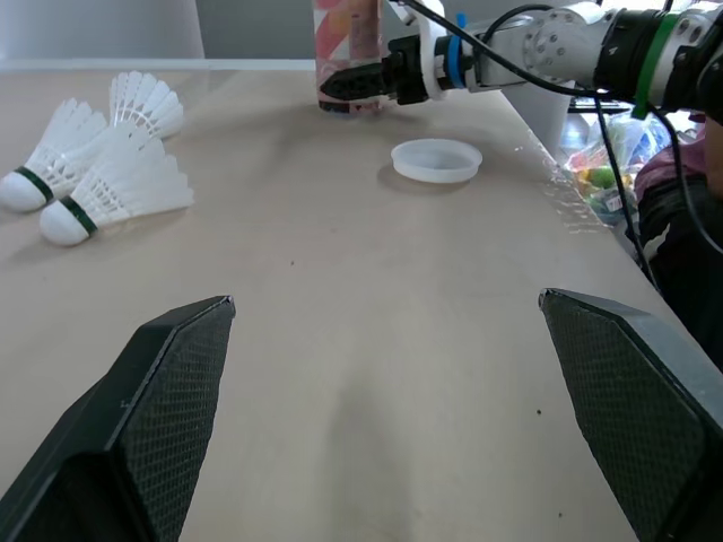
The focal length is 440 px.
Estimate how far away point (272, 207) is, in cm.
31.1
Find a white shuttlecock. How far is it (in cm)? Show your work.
Position in the image: (71, 143)
Edge pixels: (16, 211), (95, 111)
Size in the image = sqrt((95 - 16)^2 + (211 - 111)^2) = 127 px
Actual size: about 8.8 cm
Distance from the camera = focal length * actual size / size in the image = 440 * 8.8 / 127 = 30.5 cm
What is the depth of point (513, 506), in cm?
13.9
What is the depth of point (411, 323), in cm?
21.2
